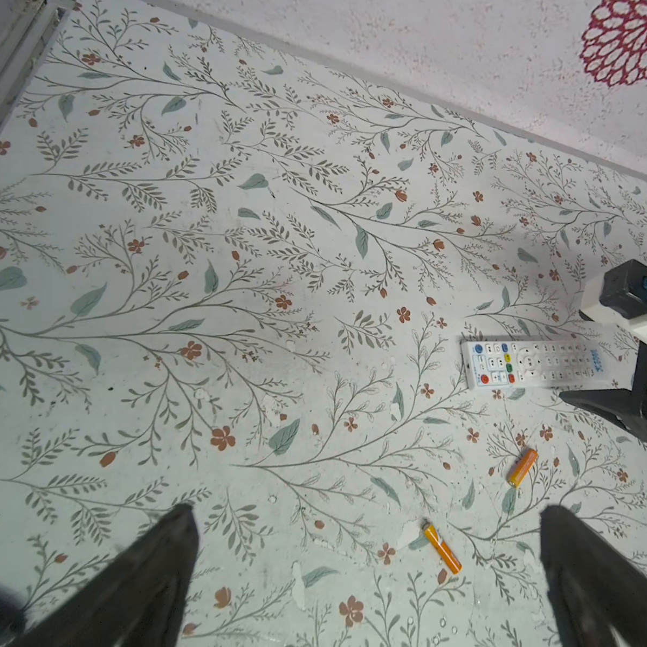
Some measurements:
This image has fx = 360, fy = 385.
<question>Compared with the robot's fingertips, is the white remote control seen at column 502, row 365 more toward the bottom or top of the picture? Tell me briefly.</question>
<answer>The white remote control seen at column 502, row 365 is closer to the top edge than the robot's fingertips.</answer>
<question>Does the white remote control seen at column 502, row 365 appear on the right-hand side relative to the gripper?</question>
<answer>yes</answer>
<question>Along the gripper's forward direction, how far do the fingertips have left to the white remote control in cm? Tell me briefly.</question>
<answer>The white remote control: 28.1 cm.</answer>
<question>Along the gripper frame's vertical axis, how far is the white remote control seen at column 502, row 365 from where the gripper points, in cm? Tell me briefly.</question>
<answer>It's 13.9 cm down in the gripper's frame.</answer>
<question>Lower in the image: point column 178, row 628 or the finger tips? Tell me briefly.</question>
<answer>Point column 178, row 628 is lower in the image.</answer>
